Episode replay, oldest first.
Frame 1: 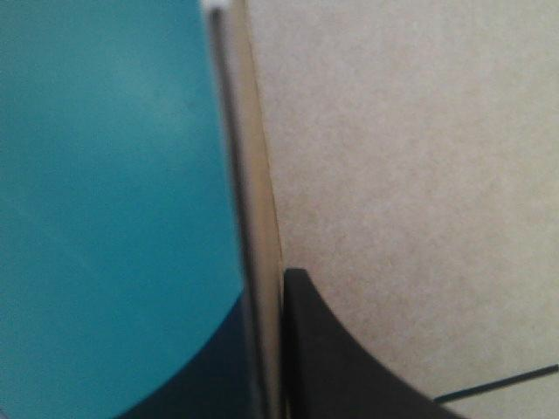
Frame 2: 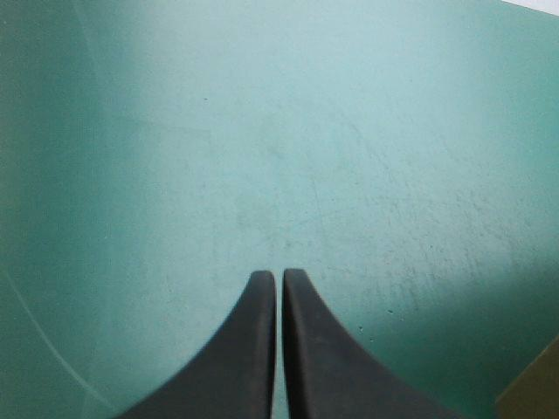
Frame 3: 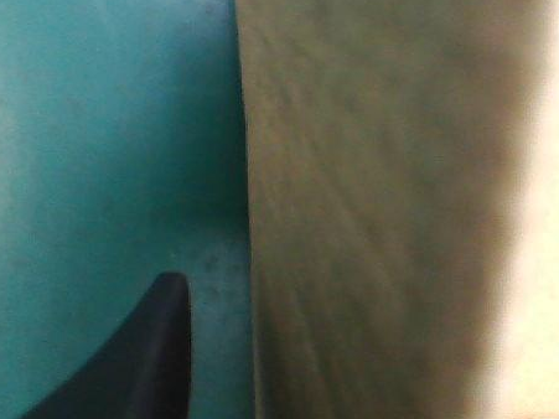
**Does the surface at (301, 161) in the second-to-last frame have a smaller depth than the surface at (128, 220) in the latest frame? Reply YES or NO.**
NO

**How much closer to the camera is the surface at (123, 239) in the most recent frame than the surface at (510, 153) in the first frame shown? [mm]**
43 millimetres

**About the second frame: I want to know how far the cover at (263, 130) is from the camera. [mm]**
377 millimetres

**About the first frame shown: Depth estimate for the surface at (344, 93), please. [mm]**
222 millimetres

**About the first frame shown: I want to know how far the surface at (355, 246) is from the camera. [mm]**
236 millimetres

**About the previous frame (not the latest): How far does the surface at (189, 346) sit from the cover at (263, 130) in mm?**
187 millimetres

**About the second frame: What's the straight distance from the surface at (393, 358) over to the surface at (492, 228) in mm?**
171 millimetres

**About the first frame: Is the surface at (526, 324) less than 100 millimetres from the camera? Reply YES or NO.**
NO

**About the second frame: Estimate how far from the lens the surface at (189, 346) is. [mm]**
276 millimetres

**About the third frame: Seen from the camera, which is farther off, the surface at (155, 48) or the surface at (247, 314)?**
the surface at (247, 314)

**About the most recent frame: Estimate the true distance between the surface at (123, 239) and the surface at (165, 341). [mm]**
74 millimetres

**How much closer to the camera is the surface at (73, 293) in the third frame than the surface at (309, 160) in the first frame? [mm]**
71 millimetres

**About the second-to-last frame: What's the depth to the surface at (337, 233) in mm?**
350 millimetres

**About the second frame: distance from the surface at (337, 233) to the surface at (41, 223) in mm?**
213 millimetres

